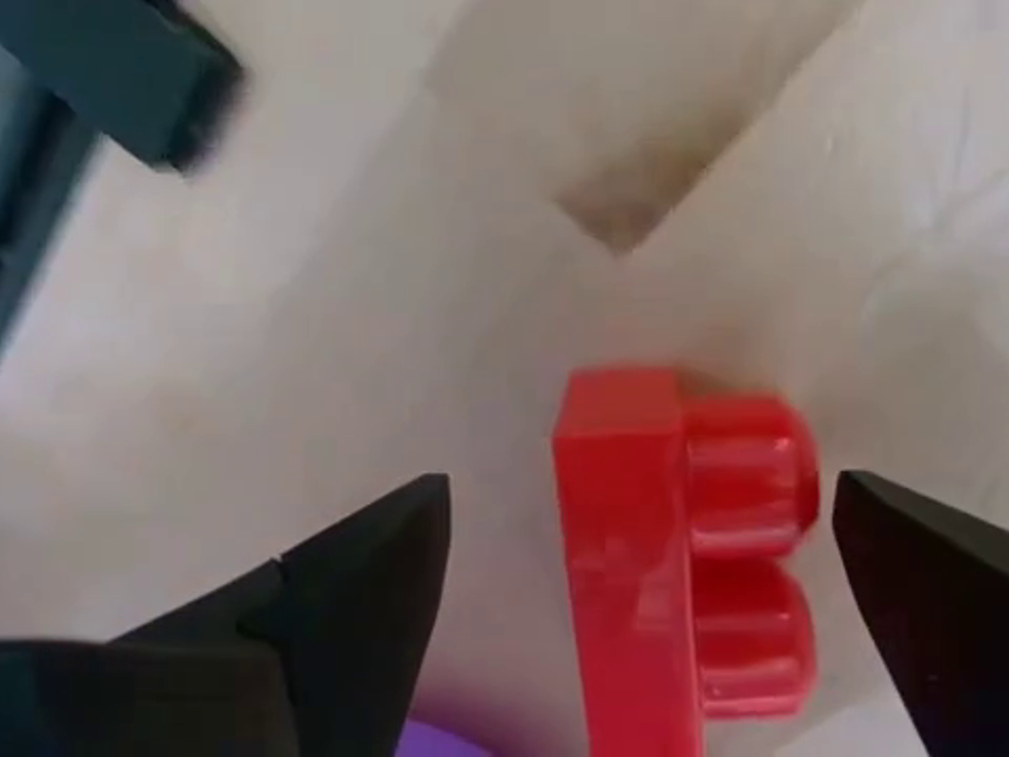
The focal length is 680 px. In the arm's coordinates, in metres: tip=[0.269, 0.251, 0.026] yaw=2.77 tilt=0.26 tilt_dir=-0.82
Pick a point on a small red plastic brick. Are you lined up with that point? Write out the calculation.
Small red plastic brick: at (673, 554)
Where the gripper would land: (639, 497)
Error right in the image: about 0.006 m
Error up in the image: about -0.004 m
Image right, in the arm's axes = (cos(yaw), sin(yaw)) = (cos(2.77), sin(2.77)) = (-0.932, 0.363)
Image up, in the arm's axes = (-sin(yaw), cos(yaw)) = (-0.363, -0.932)
Move = error right * image right + error up * image up = 0.006 * (-0.932, 0.363) + (-0.004) * (-0.363, -0.932) = (-0.004, 0.006) m
New position = tip + move = (0.269, 0.251) + (-0.004, 0.006) = (0.265, 0.257) m
Distance to move = sqrt((-0.004)^2 + 0.006^2) = 0.007 m
Lined up (within 0.02 m)? 0.007 < 0.02, so yes
